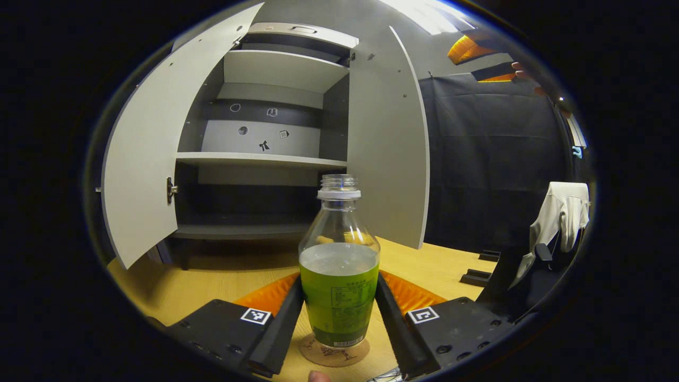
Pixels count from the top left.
Which lies at a shorter distance from the camera: point (210, 179) or point (329, 241)? point (329, 241)
What's the z-distance of point (257, 207) from the camera? about 22 in
Which object, point (374, 176) or point (391, 135), has more distance to the camera? point (374, 176)
